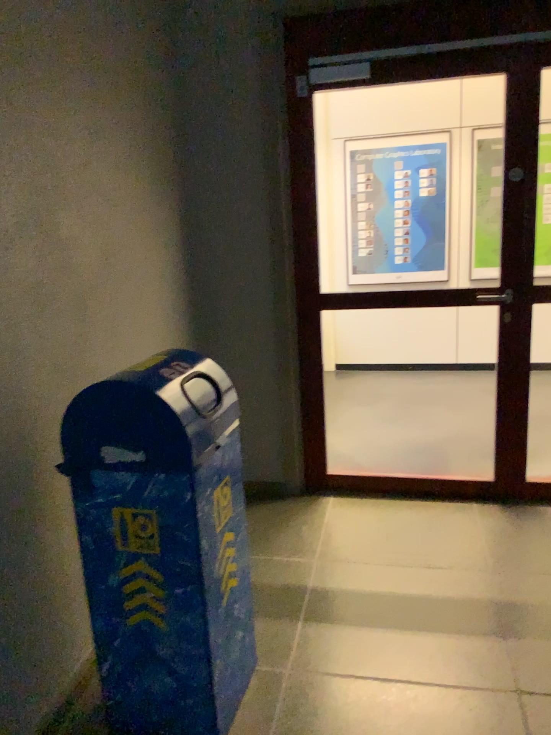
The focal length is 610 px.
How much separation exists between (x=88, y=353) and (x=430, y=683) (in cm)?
157

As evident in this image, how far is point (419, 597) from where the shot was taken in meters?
2.38

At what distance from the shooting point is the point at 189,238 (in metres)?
3.12

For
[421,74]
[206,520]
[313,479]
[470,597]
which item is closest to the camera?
[206,520]

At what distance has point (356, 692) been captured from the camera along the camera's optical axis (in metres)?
1.91

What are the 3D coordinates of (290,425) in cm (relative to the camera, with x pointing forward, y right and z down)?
(321, 8, 35)

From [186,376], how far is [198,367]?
0.06m

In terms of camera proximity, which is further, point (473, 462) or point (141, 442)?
point (473, 462)

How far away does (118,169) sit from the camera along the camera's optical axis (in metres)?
2.35

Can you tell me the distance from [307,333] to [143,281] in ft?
3.02

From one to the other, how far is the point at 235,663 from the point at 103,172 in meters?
1.74

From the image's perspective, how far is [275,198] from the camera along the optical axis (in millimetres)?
2980

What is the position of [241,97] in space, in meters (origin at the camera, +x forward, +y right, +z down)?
(2.92, -0.16, -1.26)

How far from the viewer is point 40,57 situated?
72.3 inches

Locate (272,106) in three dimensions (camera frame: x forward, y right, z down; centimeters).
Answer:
(292, -1, -121)

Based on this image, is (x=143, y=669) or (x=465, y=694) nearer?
(x=143, y=669)

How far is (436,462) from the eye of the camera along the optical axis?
3.72 meters

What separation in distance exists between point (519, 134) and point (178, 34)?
1.65 metres

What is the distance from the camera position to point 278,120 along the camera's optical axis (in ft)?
9.60

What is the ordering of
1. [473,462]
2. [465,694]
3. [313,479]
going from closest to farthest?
[465,694] < [313,479] < [473,462]

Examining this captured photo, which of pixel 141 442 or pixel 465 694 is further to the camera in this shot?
pixel 465 694

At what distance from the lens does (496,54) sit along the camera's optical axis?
2.69 m

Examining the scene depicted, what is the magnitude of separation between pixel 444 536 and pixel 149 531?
5.55 ft
